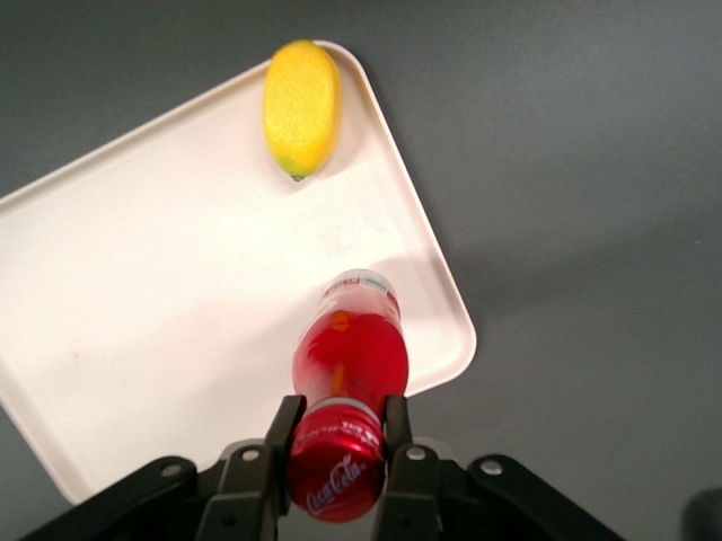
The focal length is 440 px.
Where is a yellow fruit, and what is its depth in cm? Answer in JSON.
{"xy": [301, 108], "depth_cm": 26.8}
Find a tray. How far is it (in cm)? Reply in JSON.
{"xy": [169, 283], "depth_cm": 33.6}
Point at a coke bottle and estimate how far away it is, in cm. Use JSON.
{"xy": [351, 361], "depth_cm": 15.9}
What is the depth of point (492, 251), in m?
0.324
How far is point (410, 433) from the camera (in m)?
0.123
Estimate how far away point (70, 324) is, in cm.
34.5
